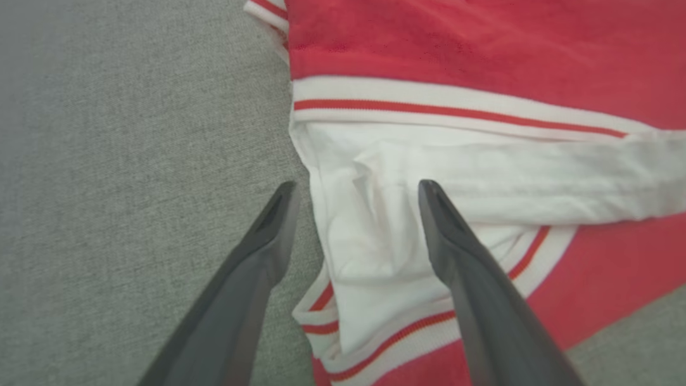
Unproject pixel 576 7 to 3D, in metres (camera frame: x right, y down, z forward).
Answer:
(0.118, -0.094, 0.144)

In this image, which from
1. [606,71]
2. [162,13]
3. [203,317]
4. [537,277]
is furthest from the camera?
[162,13]

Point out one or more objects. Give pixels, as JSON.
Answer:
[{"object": "white sleeve", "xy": [512, 173]}]

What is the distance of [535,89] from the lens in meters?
0.134

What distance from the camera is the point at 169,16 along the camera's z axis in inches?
6.58

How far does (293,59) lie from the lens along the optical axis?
124 mm

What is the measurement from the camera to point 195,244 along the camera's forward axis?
0.420 ft

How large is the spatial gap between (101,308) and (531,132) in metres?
0.190

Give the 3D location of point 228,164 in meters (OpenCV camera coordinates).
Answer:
(-0.050, -0.013, 0.137)

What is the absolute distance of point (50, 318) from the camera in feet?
0.403

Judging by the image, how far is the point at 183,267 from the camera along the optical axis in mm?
126

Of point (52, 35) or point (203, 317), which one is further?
point (52, 35)

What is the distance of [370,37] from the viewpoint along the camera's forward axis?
12.4 centimetres

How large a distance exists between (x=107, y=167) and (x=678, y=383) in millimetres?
250

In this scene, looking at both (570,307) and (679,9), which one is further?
(679,9)

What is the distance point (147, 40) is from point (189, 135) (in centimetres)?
7.1

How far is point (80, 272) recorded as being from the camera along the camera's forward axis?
127 millimetres

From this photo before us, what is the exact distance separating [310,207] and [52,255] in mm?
111
